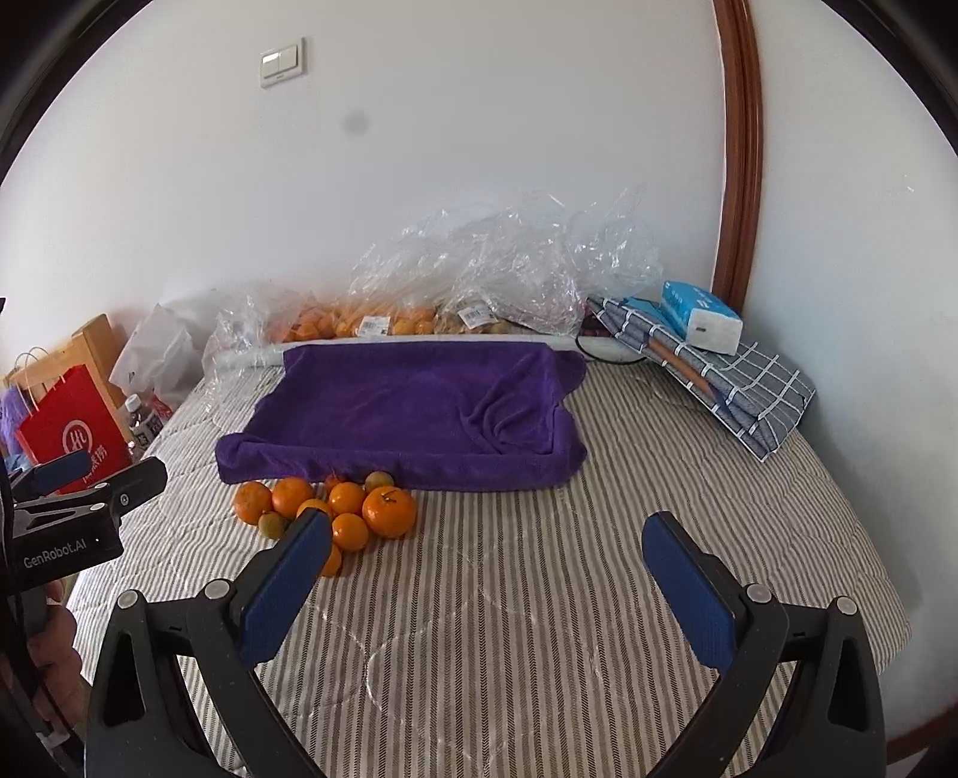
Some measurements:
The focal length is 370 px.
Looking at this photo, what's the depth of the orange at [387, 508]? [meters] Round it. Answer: about 0.27 m
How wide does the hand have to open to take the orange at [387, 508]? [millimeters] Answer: about 42 mm
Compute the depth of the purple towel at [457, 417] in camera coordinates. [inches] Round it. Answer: about 15 in
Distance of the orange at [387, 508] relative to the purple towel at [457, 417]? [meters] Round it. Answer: about 0.15 m
